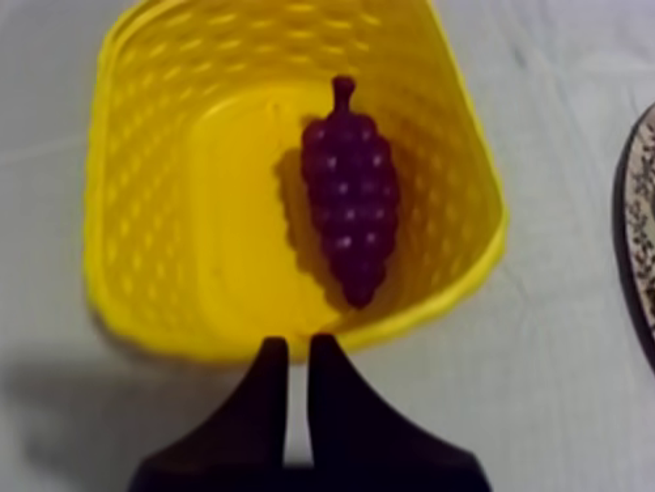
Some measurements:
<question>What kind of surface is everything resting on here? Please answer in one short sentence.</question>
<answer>Everything rests on a pale, whitish surface that looks like a tablecloth.</answer>
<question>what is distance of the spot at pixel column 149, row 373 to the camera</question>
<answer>Roughly 30.6 cm.</answer>
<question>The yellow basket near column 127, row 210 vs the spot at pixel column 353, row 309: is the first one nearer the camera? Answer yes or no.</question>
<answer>Yes.</answer>
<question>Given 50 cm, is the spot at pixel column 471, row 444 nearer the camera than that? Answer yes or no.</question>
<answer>Yes.</answer>
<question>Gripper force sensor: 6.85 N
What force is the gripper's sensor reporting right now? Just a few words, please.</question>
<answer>6.85 N</answer>
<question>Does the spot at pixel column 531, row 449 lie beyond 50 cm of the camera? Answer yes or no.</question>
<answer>No.</answer>
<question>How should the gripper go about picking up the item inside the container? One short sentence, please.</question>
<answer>Lower the open jaws around its middle, clear of the container's wall, and close them gently before lifting straight up.</answer>
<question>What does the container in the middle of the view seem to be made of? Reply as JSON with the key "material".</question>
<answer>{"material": "plastic"}</answer>
